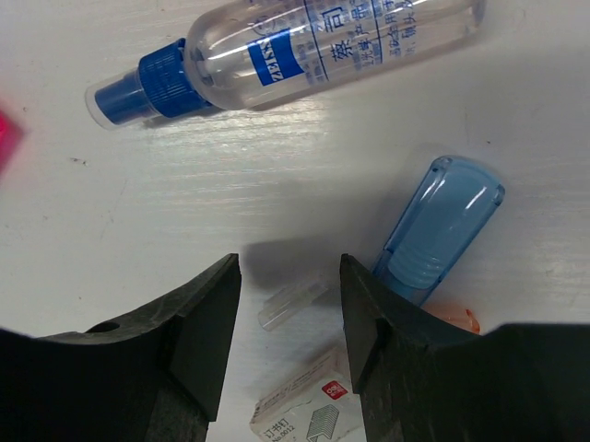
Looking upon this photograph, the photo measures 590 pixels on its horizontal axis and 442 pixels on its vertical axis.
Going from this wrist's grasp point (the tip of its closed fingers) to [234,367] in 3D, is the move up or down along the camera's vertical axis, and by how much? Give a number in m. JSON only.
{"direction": "down", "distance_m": 0.052}

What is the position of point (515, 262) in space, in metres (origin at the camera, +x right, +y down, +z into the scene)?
(0.083, 0.017, 0.140)

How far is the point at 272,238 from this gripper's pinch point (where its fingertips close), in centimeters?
1.3

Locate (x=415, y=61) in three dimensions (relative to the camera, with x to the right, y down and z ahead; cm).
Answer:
(4.0, -5.6, 12.8)

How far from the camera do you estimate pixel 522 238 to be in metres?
0.14

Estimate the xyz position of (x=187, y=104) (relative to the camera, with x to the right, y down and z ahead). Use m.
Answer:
(-0.039, -0.039, 0.123)

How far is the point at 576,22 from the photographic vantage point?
0.12 metres

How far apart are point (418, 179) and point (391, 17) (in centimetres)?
5.9

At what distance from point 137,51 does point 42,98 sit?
0.161 ft

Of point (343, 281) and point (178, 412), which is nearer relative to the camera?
point (178, 412)

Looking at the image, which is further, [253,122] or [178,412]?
[253,122]

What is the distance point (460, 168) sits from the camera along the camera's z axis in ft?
0.40

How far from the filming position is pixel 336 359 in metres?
0.15

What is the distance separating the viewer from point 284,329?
16.2 cm

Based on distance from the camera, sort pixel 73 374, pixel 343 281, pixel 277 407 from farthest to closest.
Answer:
pixel 277 407, pixel 343 281, pixel 73 374

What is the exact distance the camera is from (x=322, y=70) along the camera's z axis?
11.1 centimetres

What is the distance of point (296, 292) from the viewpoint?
157mm

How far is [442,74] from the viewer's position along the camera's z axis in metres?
0.13

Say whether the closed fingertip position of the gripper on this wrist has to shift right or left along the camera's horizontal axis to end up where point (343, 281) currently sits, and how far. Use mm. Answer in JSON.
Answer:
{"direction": "right", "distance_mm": 21}

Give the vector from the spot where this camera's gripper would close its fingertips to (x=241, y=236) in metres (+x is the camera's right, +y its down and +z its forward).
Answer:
(-0.020, -0.012, 0.005)

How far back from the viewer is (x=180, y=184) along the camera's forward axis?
152mm

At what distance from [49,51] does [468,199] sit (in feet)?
0.57

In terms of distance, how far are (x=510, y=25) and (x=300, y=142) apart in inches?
3.23

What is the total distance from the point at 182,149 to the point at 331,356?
10.7 cm

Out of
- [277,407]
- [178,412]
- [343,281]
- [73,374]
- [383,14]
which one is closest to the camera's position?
[73,374]

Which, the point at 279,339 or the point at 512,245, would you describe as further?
the point at 279,339

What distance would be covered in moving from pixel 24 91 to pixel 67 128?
0.02m
